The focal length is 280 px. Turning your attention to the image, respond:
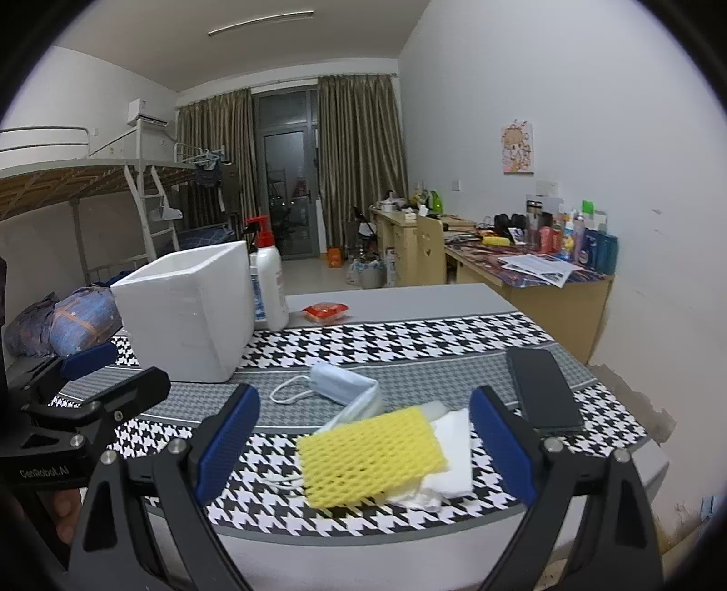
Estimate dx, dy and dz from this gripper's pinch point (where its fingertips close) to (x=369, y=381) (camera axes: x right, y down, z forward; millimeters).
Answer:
(4, 32, 134)

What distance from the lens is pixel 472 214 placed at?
72.57 inches

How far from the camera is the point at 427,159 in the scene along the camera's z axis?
256.8 centimetres

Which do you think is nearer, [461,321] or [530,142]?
[461,321]

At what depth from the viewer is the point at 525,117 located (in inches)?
38.88

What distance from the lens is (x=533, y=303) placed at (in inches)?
26.88

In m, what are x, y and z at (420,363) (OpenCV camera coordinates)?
(0.075, 0.070, 0.362)

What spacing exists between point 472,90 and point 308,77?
2594 mm

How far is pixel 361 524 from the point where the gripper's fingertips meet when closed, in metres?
0.132

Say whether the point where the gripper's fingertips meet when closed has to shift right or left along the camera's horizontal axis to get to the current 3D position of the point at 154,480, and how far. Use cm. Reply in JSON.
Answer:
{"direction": "left", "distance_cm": 5.9}

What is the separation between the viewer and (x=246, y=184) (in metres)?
3.247

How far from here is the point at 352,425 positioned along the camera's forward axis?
21.7cm

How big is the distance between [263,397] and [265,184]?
3.852 m

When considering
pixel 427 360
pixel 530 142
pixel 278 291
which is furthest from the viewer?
pixel 530 142

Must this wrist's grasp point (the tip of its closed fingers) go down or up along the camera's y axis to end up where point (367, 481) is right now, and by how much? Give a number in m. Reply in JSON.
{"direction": "down", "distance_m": 0.089}

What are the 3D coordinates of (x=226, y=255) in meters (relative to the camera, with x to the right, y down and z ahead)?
(-0.189, -0.075, 0.345)

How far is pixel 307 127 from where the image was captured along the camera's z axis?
3.199 metres

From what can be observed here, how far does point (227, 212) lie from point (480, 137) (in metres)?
2.963

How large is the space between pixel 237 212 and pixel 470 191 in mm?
2890

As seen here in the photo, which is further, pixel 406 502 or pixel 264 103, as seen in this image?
pixel 264 103

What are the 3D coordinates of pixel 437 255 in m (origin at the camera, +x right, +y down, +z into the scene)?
(0.301, -0.225, 1.101)

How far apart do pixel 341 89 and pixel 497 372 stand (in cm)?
397.4

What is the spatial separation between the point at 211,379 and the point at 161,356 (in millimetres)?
84

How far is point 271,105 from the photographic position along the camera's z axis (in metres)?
2.976

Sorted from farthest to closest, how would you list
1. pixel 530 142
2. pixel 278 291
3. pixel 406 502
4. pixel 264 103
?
pixel 264 103 > pixel 530 142 > pixel 278 291 > pixel 406 502

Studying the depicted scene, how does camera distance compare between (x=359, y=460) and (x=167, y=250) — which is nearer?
(x=359, y=460)

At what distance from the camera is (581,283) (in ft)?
2.145
